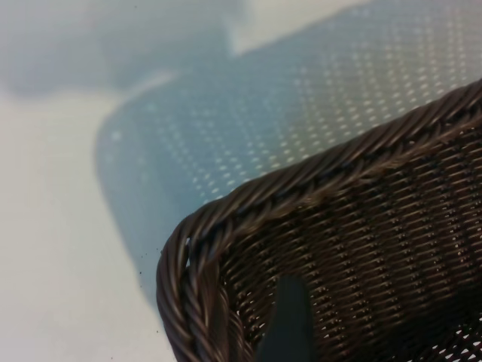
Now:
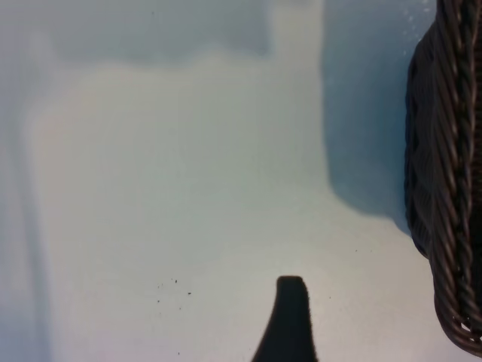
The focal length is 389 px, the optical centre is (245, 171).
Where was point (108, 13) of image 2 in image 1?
out of view
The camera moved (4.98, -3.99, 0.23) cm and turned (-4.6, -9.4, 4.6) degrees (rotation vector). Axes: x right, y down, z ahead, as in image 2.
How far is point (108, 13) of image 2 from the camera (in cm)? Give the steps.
Match in image 1: out of view, so can't triangulate
Depth by eye ≈ 26.3 cm
